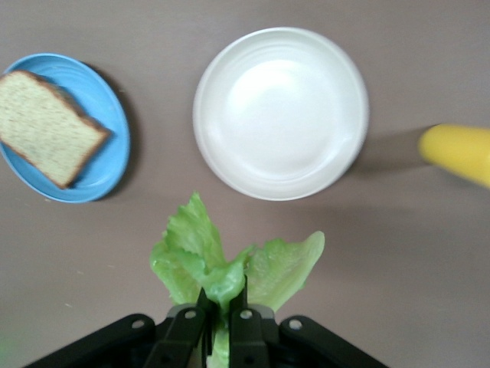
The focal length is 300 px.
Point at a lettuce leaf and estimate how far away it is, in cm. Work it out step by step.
Location: (187, 261)
Opposite edges: (176, 214), (276, 310)
Size in pixels = √((276 - 176)² + (310 - 214)²) = 139 px
Real size ≈ 6.8 cm
Distance = focal length · real size / size in pixels = 300 · 6.8 / 139 = 14.7 cm
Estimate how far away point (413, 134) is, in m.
0.352
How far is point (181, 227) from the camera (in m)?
0.145
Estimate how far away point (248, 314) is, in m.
0.117
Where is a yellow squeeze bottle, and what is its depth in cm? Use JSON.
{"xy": [458, 149], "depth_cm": 26.4}
